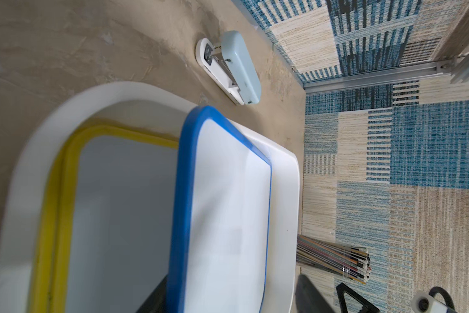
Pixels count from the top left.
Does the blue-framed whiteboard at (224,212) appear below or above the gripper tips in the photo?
Above.
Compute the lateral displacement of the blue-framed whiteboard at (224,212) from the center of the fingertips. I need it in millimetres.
9 mm to the left.
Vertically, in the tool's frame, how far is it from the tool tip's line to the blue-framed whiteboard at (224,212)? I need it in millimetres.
11 mm up.
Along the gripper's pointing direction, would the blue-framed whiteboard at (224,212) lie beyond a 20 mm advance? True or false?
True.
